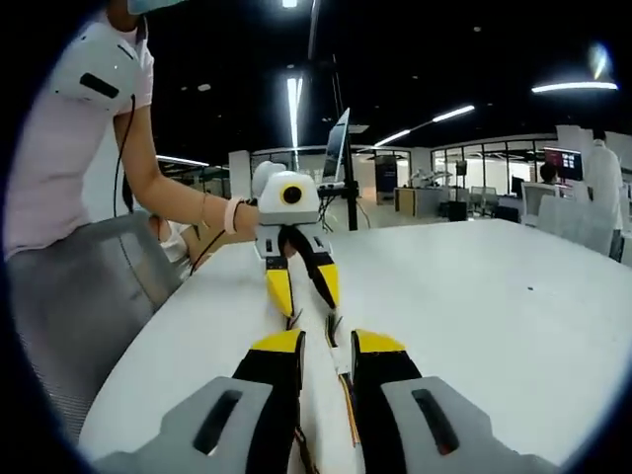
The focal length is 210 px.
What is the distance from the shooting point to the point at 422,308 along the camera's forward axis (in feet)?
0.782

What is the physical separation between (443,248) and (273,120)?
15.106 feet

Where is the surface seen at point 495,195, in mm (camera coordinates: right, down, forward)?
(3968, -1075, 3526)

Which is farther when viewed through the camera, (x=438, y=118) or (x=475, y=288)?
(x=438, y=118)

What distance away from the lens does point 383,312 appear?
24.2 centimetres

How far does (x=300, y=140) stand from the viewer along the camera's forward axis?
16.673 feet

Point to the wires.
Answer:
[347, 393]

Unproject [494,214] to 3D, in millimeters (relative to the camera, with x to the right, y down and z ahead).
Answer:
(3859, -606, 3527)

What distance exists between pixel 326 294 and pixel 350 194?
2.020 feet

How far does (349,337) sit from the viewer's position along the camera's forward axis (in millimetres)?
205

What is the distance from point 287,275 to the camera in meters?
0.201

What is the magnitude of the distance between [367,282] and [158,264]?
382 mm

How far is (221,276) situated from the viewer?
0.381m

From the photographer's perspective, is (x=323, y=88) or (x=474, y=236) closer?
(x=474, y=236)

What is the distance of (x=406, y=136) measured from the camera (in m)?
4.995

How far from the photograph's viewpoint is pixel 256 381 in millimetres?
64

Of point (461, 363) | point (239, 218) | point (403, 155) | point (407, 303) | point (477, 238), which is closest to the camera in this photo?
point (461, 363)

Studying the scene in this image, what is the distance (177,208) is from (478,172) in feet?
20.644
